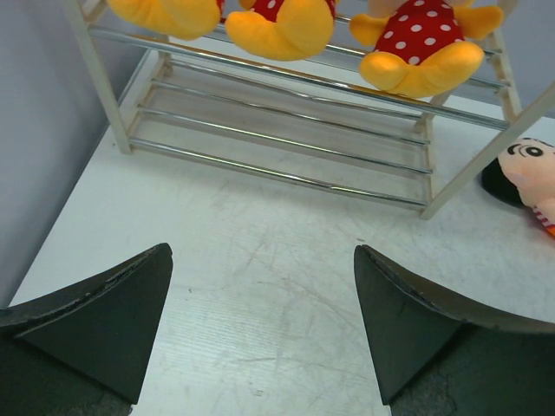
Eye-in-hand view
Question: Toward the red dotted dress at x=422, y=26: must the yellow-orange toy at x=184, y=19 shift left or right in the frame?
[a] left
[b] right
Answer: b

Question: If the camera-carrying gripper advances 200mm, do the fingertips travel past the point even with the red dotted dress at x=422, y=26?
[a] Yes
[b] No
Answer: b

